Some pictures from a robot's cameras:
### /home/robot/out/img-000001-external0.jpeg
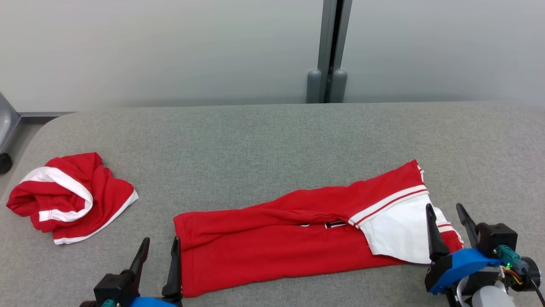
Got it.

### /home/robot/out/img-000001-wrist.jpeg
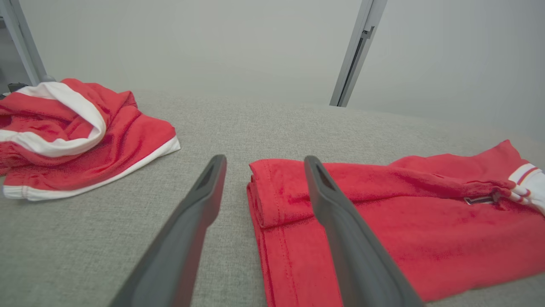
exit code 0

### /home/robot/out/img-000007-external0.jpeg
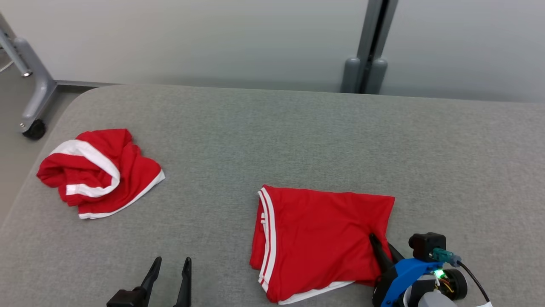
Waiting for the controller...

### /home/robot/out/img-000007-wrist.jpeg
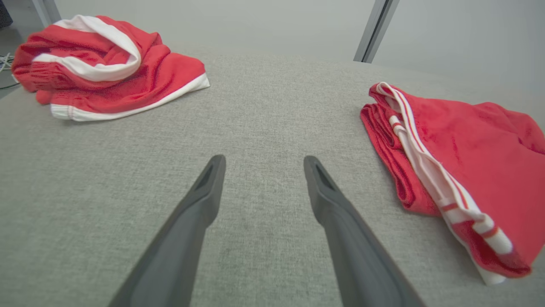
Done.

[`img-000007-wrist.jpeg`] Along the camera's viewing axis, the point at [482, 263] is 12 cm out.
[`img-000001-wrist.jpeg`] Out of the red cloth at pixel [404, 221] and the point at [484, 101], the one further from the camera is the point at [484, 101].
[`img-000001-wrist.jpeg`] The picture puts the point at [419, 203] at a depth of 20 cm.
